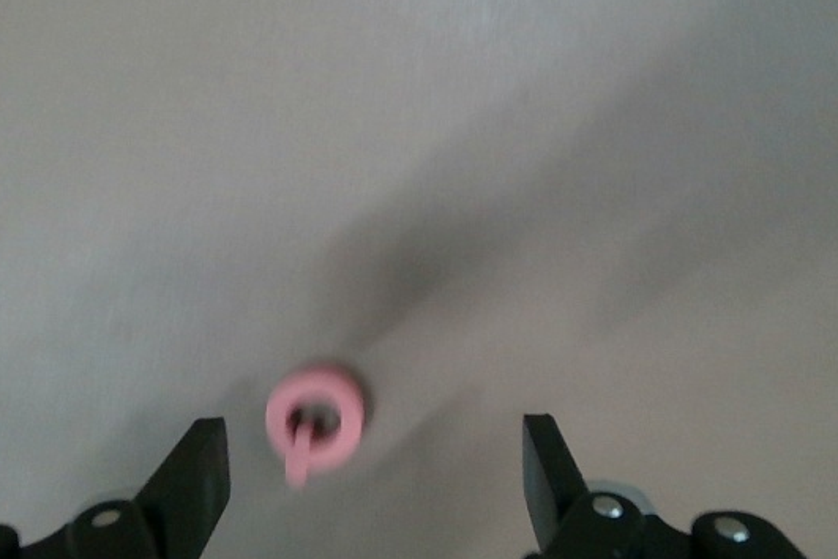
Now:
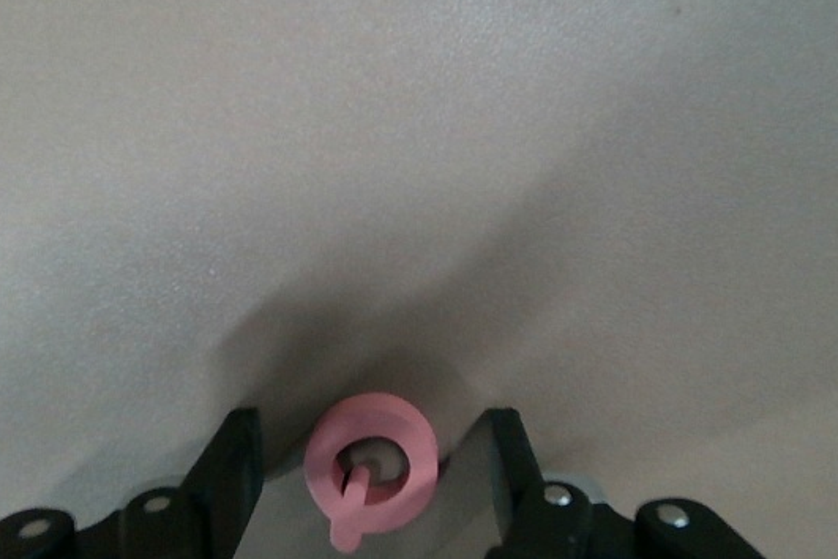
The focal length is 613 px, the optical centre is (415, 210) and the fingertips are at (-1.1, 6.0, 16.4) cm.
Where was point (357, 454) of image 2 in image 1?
[305, 413]
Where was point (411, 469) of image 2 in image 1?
[342, 423]
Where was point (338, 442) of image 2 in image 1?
[290, 403]
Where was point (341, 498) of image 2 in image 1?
[292, 447]
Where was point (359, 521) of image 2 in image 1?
[305, 465]
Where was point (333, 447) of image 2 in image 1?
[287, 407]
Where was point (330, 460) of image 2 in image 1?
[284, 416]
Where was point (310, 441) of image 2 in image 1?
[270, 403]
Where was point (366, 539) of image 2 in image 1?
[312, 478]
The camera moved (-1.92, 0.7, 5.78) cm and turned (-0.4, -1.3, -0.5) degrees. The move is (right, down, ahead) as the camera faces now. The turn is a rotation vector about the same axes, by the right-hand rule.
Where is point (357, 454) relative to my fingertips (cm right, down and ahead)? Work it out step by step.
In image 1: (305, 413)
Lens distortion: small
Without the rotation = (305, 413) rotated by (0.4, 1.3, 0.5) degrees = (318, 407)
Parallax in y = 407 - 454 = -47 px
Pixels from centre = 407 - 210 = 197 px
Depth = (focal length * move down - pixels from centre * move ahead) / parallax = (613 * 0.7 - 197 * 5.78) / (-47) = (429.1 - 1138.66) / (-47) = -709.56 / (-47) = 15.1 cm
Right of the camera = (x - centre x) * depth / focal length = (357 - 415) * 15.1 / 613 = -1.4 cm
Down from the camera = (y - centre y) * depth / focal length = (454 - 210) * 15.1 / 613 = 6.0 cm
Offset = (right, down, depth) - fingertips = (-1.4, 6.0, 15.1) - (-1.1, 6.0, 16.4) = (-0.3, 0.0, -1.3) cm
Would the fingertips close on that exact spot? yes
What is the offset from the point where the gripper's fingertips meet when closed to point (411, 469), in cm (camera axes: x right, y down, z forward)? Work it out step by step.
In image 1: (342, 423)
Lens distortion: small
Without the rotation = (342, 423) rotated by (0.4, 1.3, 0.5) degrees = (354, 417)
Parallax in x = 354 - 411 = -57 px
Pixels from centre = 354 - 415 = -61 px
Depth = (focal length * move right - pixels from centre * move ahead) / parallax = (613 * (-1.92) - (-61) * 5.78) / (-57) = (-1176.96 - (-352.58)) / (-57) = -824.38 / (-57) = 14.5 cm
Right of the camera = (x - centre x) * depth / focal length = (411 - 415) * 14.5 / 613 = -0.1 cm
Down from the camera = (y - centre y) * depth / focal length = (469 - 210) * 14.5 / 613 = 6.1 cm
Offset = (right, down, depth) - fingertips = (-0.1, 6.1, 14.5) - (-1.1, 6.0, 16.4) = (1.0, 0.1, -1.9) cm
Would the fingertips close on that exact spot? yes
